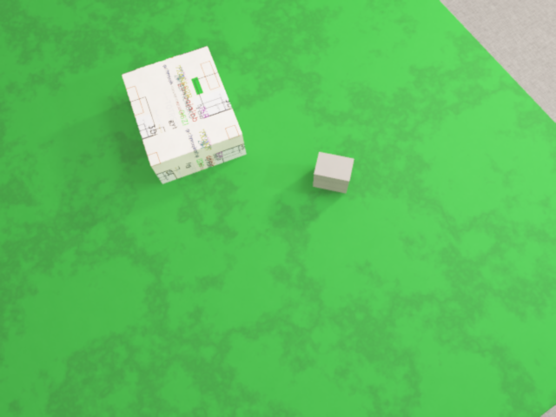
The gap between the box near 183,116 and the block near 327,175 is 143 mm.
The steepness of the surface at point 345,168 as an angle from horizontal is 0°.
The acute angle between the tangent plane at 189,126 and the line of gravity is 90°.
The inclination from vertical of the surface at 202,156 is 0°.
